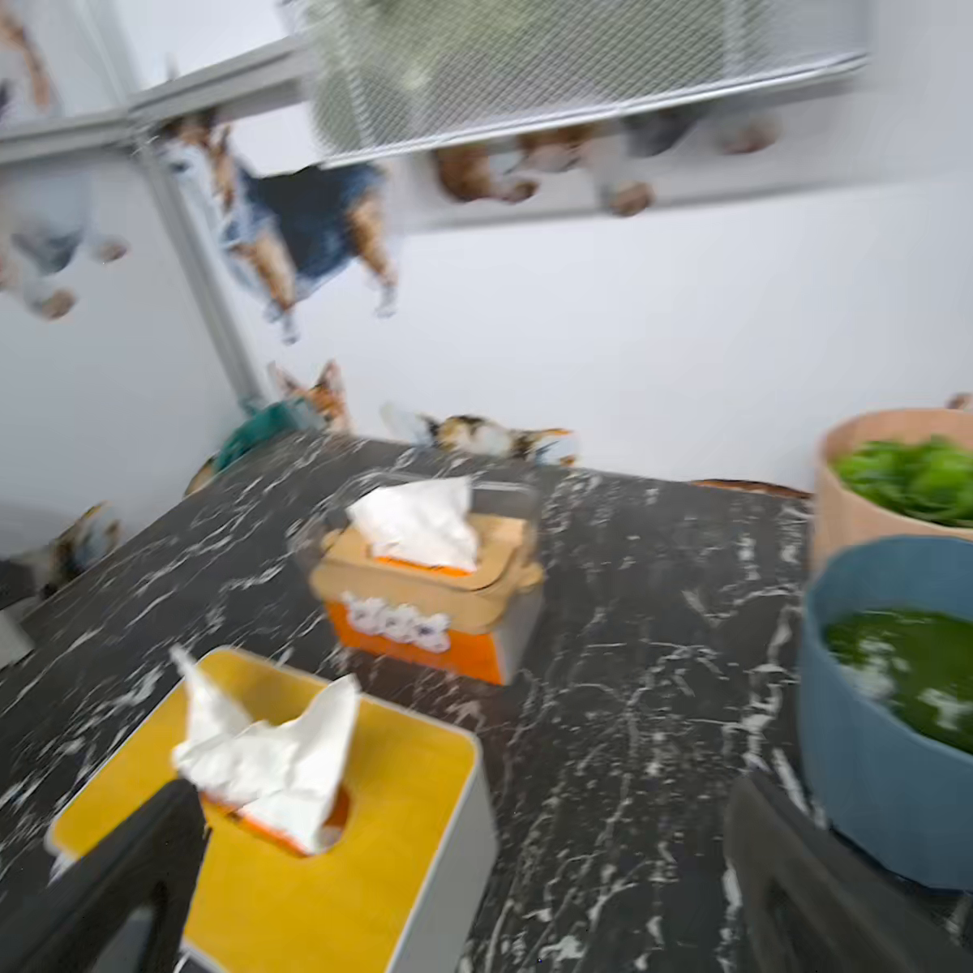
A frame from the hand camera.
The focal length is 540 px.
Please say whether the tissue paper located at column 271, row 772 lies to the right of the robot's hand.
no
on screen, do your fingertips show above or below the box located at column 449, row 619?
below
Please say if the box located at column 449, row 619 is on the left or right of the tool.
left
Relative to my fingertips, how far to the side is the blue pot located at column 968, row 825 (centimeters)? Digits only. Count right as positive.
21.4
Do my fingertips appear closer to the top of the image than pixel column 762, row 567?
no
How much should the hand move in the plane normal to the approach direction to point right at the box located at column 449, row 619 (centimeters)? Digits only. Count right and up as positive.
[-1.6, -16.2]
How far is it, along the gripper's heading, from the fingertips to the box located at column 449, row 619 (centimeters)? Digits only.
24.9
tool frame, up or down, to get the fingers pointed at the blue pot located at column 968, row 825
down
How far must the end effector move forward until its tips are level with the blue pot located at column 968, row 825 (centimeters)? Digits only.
8.8
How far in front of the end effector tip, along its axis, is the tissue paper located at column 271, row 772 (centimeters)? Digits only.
13.0
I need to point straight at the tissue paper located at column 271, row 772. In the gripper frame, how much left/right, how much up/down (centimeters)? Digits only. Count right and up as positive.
[-10.4, -16.0]
